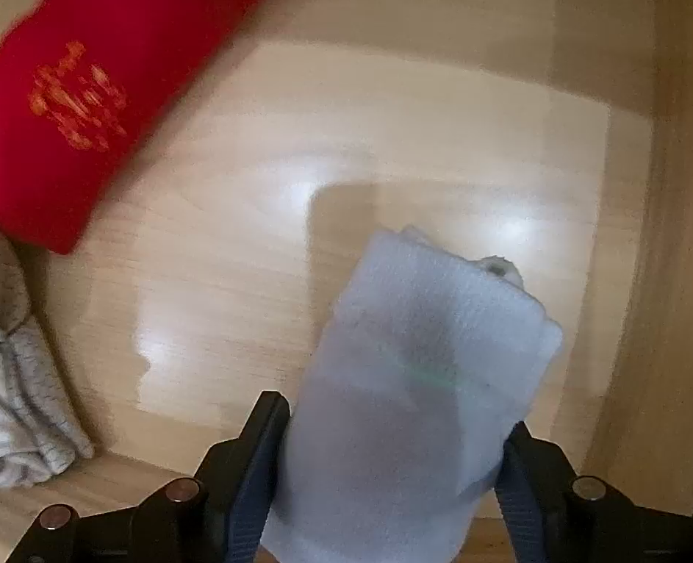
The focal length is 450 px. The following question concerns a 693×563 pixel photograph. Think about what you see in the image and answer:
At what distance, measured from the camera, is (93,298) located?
0.168 m

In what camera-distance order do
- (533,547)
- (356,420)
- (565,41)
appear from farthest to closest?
(565,41) → (356,420) → (533,547)

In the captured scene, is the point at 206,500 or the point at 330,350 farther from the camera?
the point at 330,350

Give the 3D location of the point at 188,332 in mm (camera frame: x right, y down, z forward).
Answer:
(-62, 20, 167)

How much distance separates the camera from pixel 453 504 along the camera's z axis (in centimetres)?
9.2

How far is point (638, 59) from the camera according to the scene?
0.439 feet

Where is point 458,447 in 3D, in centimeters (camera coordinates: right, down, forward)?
(2.4, 3.6, 9.1)

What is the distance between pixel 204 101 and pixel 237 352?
0.095 metres

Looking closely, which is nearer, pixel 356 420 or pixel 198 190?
pixel 356 420

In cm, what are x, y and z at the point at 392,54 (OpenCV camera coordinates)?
(1.5, -8.0, 14.4)

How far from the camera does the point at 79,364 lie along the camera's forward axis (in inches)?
6.83

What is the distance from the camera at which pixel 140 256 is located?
0.163m

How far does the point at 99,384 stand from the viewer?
174mm

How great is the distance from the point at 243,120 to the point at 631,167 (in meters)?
0.147

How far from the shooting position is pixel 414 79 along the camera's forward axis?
0.475ft

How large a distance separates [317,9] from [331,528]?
16.6cm

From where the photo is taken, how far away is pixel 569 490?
7.1cm

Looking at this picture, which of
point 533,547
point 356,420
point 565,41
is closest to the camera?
point 533,547

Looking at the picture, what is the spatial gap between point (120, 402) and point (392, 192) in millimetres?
144

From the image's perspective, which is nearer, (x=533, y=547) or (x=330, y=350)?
(x=533, y=547)

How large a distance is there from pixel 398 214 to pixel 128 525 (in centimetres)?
12.4

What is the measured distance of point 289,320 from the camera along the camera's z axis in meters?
0.163
